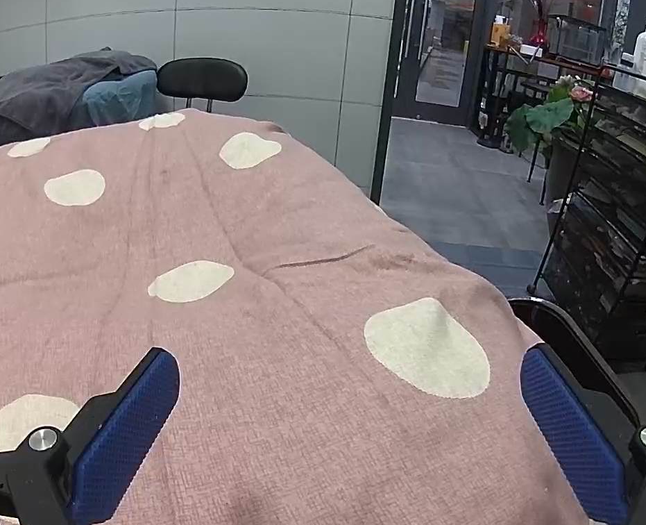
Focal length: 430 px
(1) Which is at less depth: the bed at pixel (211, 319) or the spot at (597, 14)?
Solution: bed at pixel (211, 319)
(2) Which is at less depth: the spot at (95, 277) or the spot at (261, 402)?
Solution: spot at (261, 402)
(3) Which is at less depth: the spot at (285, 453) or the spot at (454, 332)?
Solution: spot at (285, 453)
